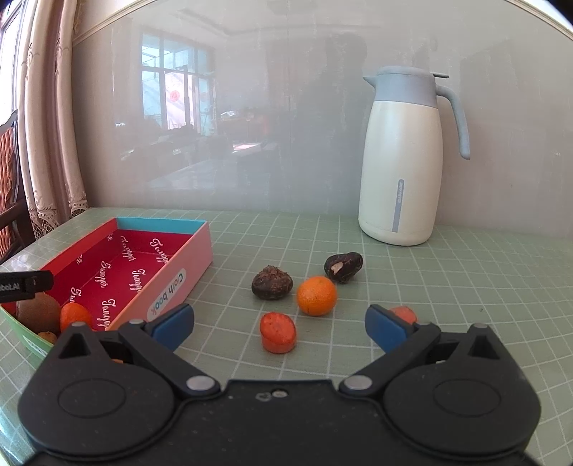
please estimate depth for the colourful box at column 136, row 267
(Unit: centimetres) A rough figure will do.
32 centimetres
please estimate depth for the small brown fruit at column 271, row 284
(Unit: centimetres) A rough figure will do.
26 centimetres
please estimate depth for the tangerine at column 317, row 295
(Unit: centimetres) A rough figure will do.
23 centimetres
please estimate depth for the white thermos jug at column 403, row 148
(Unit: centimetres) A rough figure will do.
31 centimetres
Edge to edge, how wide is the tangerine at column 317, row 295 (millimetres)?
37 millimetres
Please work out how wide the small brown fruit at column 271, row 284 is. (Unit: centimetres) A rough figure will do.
4 centimetres
